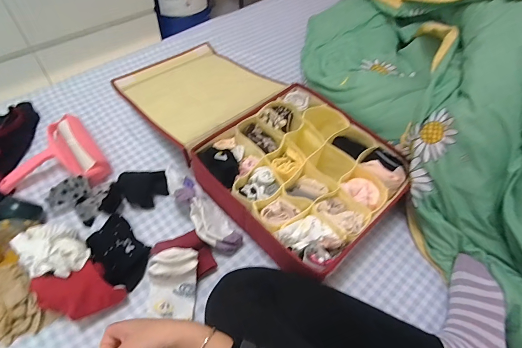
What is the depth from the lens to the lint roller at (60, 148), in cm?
65.3
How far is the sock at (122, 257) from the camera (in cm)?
56.2
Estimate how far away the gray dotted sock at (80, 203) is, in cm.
61.4
